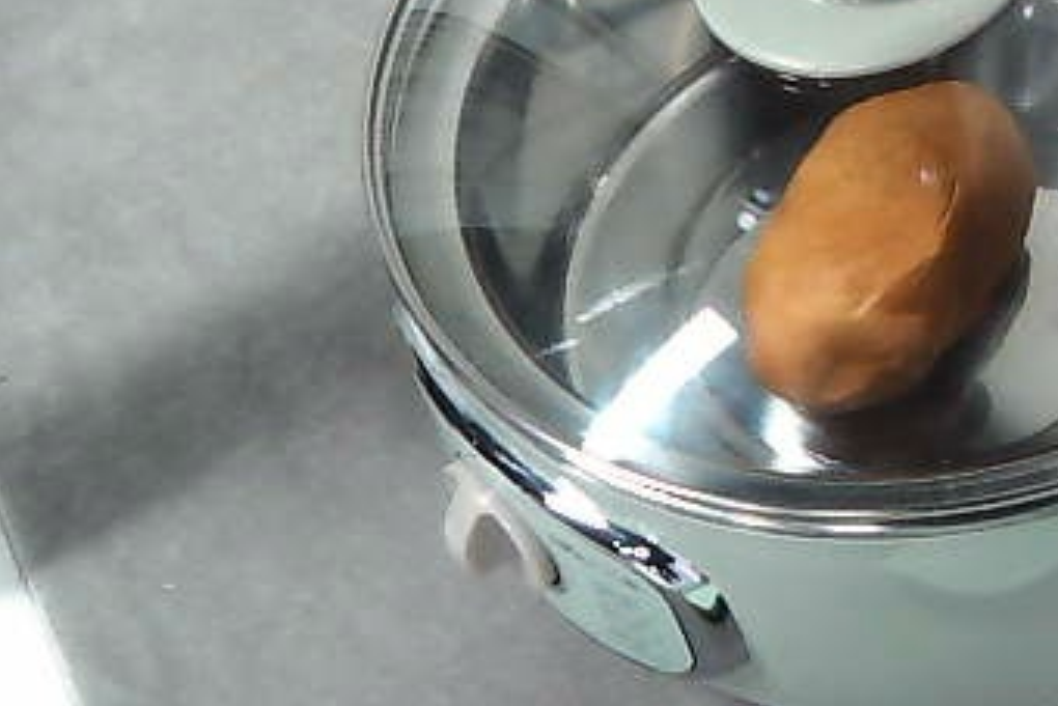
Suppose the potato gets nudged to the right in the picture; would it end up more centred?
no

If a crop mistakenly cut the potato out of the photo, which half was kept, right or left?
left

